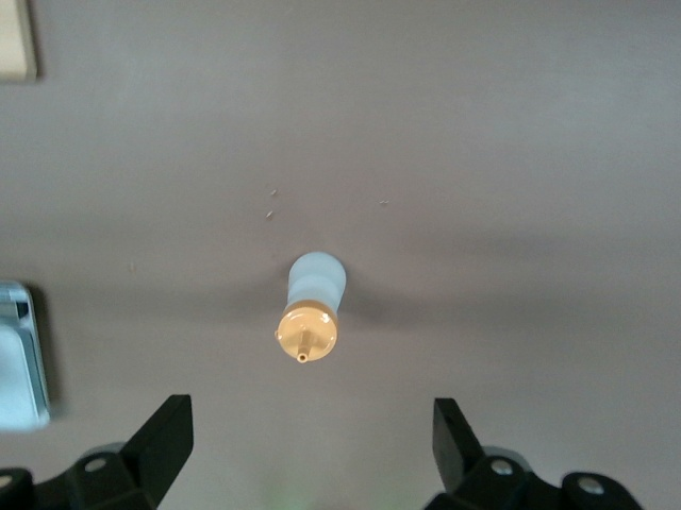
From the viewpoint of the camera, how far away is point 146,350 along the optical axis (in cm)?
54.7

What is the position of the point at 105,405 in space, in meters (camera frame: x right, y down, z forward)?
(-0.332, 0.208, 0.570)

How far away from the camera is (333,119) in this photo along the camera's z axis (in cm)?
46.7

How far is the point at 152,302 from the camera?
52.9cm

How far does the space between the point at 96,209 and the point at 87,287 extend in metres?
0.104

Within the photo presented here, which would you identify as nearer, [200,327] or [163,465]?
[163,465]

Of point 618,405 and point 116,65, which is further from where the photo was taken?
point 618,405

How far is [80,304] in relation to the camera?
531 millimetres

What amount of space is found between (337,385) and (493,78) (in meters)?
0.425

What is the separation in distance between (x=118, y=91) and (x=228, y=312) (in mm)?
289

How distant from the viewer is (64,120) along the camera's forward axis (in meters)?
0.471

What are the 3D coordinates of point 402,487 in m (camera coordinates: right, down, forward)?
(0.088, 0.340, 0.602)

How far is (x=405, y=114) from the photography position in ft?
1.526

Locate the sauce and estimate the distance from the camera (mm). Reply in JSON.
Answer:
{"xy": [311, 308], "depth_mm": 371}

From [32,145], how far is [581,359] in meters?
0.736

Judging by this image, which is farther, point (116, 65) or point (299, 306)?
point (116, 65)

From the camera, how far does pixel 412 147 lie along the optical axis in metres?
0.475

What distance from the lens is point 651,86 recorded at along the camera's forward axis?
0.454 metres
